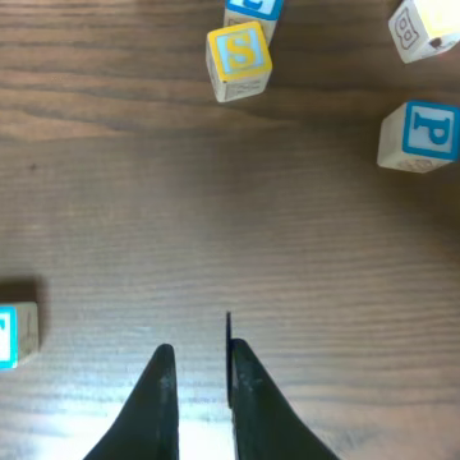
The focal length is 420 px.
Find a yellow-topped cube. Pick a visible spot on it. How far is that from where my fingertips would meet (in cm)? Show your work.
Where the fingertips would meet: at (191, 380), depth ≈ 9.5 cm
Yellow-topped cube: at (238, 56), depth ≈ 22.3 cm
Forward = object depth - fingertip depth = 22.3 - 9.5 = 12.8 cm
Right of the fingertips ≈ 2.5 cm
Down from the fingertips ≈ -12.7 cm
Total distance = √(forward² + right² + down²) = √(12.8² + 2.5² + (-12.7)²) = 18.2 cm
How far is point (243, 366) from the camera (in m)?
0.079
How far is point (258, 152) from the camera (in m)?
0.248
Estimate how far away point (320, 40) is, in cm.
25.5
